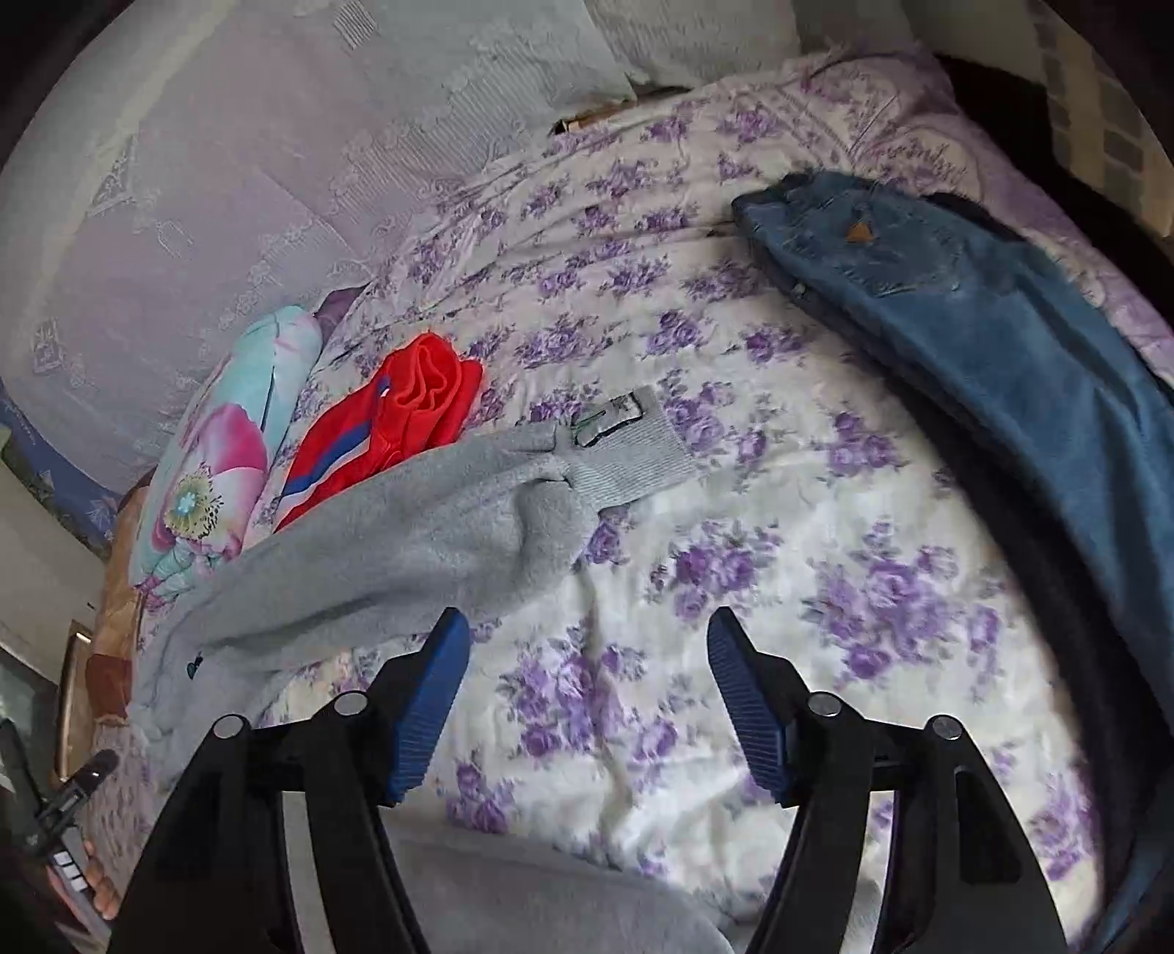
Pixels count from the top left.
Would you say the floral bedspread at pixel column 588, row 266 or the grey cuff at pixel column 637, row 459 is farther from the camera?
the floral bedspread
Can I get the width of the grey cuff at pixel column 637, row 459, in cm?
Something like 6.2 cm.
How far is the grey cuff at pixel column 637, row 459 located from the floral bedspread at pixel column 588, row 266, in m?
I get 0.243 m.
